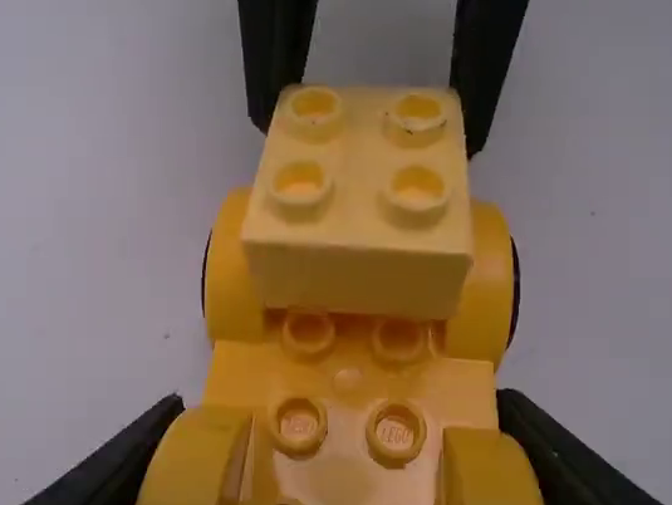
real distance point (x=572, y=273) to the pale yellow block @ (x=358, y=206): 80 mm
farther from lens, point (x=52, y=234) or point (x=381, y=304): point (x=52, y=234)
nearer item, point (x=572, y=273) vs the pale yellow block @ (x=358, y=206): the pale yellow block @ (x=358, y=206)
point (x=63, y=495) distance to camera: 60 mm
